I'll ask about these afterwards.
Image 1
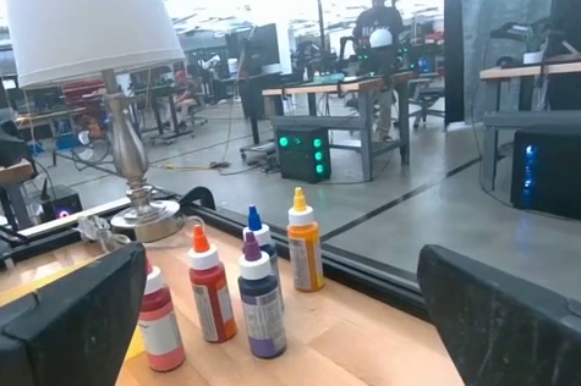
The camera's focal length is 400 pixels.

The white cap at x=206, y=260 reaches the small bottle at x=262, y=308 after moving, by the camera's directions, 0.051 m to the right, 0.039 m down and 0.023 m back.
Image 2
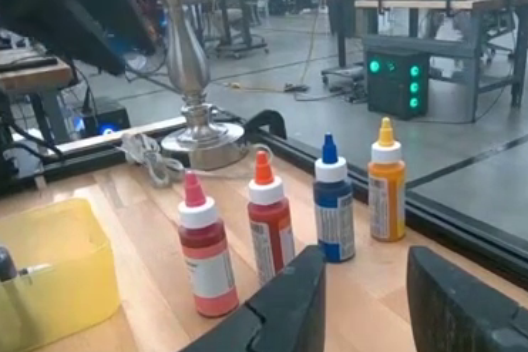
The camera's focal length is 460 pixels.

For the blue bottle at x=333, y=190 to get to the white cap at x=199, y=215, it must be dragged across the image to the left.
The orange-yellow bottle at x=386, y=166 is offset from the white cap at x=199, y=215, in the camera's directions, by 0.150 m to the right, 0.043 m up and 0.091 m forward.
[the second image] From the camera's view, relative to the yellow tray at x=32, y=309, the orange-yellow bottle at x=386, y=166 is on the right.
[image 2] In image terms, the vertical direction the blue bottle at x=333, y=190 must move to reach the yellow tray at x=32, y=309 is down.
